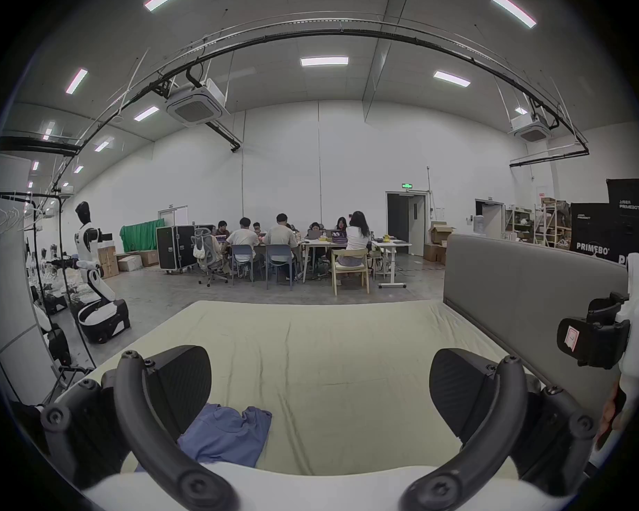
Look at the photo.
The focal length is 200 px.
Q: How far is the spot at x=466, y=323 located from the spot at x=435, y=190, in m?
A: Around 6.335 metres.
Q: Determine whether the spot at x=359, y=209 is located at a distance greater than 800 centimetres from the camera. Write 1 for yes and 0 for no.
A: 0
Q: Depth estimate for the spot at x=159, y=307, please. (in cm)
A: Around 238.0 centimetres.
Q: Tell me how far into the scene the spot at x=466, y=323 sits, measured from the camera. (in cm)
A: It's 92.2 centimetres away.
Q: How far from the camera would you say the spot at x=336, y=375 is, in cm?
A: 67.9 centimetres.
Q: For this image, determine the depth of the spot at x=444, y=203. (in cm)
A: Somewhere near 582.0 centimetres.
